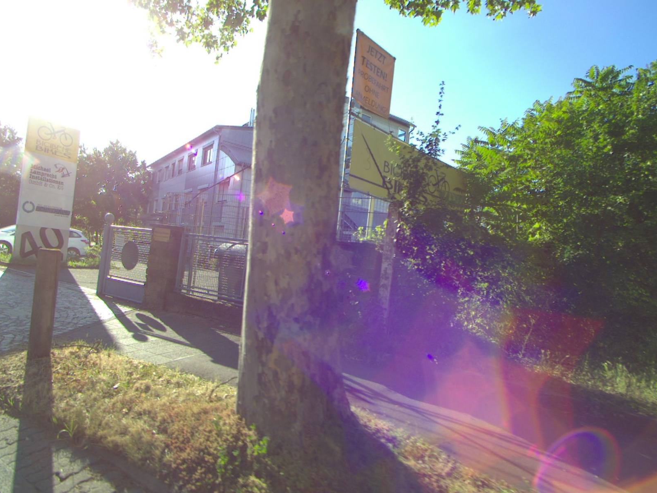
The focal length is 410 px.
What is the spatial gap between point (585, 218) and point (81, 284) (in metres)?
12.6

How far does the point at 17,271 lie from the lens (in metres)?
11.3

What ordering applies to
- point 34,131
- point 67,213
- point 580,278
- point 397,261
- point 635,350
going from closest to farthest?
point 397,261 < point 580,278 < point 635,350 < point 34,131 < point 67,213

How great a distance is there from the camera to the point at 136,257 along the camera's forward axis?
8.28 meters

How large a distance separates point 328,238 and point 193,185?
35.8 m

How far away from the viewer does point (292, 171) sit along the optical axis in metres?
2.38

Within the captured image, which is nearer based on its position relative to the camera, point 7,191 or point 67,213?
point 67,213

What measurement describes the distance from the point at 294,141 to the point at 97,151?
175ft

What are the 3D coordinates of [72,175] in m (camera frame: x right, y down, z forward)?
(-9.81, -2.61, 15.07)

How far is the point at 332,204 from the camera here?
8.12ft

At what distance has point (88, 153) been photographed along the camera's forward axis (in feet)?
155

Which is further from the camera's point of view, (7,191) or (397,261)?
(7,191)

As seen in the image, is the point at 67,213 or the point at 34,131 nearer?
the point at 34,131

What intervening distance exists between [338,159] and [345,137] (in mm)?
142

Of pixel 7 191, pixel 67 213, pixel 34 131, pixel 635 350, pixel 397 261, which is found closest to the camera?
pixel 397 261

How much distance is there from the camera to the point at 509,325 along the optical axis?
326 inches

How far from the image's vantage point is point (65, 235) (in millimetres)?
14970

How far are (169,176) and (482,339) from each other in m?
41.7

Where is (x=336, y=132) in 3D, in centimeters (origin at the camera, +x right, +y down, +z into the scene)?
(4, -66, 244)

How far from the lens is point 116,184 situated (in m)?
46.7

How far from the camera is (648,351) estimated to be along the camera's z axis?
9430 mm

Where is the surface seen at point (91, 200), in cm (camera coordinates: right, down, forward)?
(-2690, -504, 4471)

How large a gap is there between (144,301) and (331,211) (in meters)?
6.44
